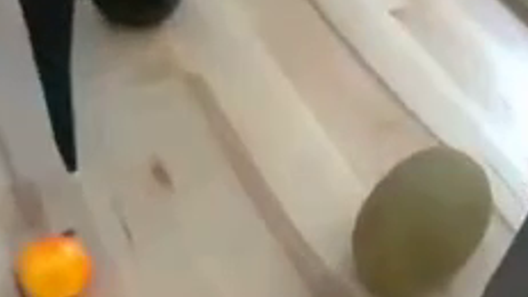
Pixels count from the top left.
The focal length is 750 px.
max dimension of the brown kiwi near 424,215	7 cm
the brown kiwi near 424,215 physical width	5 cm
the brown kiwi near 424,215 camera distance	31 cm
